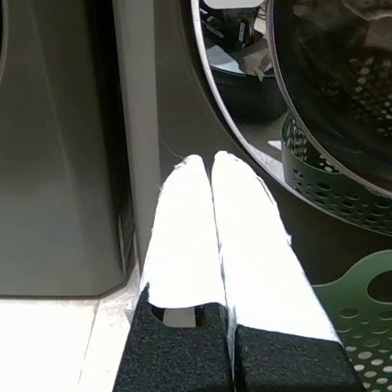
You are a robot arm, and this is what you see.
Between the surface at (x=72, y=11) and the surface at (x=339, y=219), which is further from where the shot was taken? Answer in a sentence.

Out of the surface at (x=339, y=219) and the surface at (x=72, y=11), the one further from the camera is the surface at (x=339, y=219).

camera to the surface at (x=362, y=337) distance pls
Report lengths in cm. Answer in a sentence.

In this image, the depth of the surface at (x=362, y=337) is roughly 55.3 centimeters.

Depth check: is the surface at (x=148, y=38) in front of the surface at (x=355, y=212) from the camera's point of view? (yes/no)

Yes.

Need depth of the surface at (x=81, y=190) from the camera. Report lengths in cm. Answer in a sentence.

From the lens, the surface at (x=81, y=190) is about 61.7 centimeters away.

What is the distance between the camera and the surface at (x=355, y=74), in cm? Answer in a sentence.

Seen from the camera, the surface at (x=355, y=74) lies at a depth of 42.4 centimeters.

